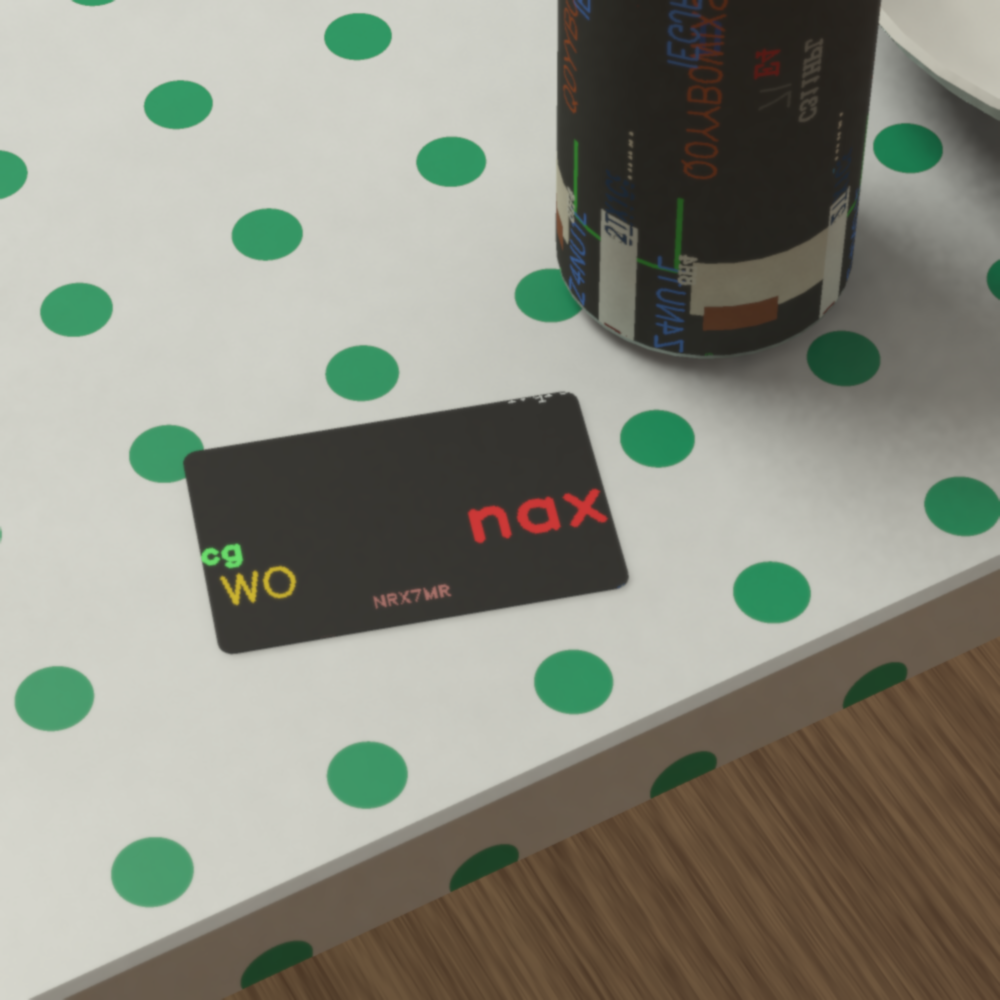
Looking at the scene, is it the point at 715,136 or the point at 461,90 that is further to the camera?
the point at 461,90

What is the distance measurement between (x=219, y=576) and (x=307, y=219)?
103 mm

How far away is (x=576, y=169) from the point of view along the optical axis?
28.10 inches

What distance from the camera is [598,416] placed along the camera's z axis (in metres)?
0.730

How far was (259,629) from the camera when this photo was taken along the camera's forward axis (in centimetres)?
69.4

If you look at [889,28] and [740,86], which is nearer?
[740,86]

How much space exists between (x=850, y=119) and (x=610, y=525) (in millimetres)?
98

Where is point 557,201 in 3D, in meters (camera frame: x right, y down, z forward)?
(0.012, -0.065, 0.738)

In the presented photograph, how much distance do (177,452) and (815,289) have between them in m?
0.141

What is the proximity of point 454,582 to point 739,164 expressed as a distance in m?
0.104

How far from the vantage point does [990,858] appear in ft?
5.596

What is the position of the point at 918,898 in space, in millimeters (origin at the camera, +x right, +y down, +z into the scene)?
(208, 198, 1691)

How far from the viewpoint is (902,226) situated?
0.764 m

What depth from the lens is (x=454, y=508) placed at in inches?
28.10

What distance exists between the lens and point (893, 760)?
5.717 feet

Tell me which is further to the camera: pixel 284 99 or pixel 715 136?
pixel 284 99

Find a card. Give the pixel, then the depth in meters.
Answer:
[401, 522], 0.712 meters

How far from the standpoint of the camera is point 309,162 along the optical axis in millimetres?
778
